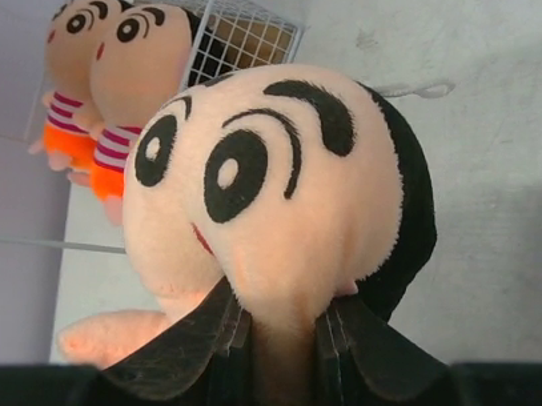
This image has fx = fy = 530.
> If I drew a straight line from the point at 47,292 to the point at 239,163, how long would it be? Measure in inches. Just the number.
25.8
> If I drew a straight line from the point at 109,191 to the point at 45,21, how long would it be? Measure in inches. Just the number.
16.4
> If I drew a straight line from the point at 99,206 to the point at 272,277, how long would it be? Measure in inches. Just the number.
21.8
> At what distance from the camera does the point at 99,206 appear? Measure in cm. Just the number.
61.8
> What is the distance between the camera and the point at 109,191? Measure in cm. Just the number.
41.3
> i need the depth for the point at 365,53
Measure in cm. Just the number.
34.5
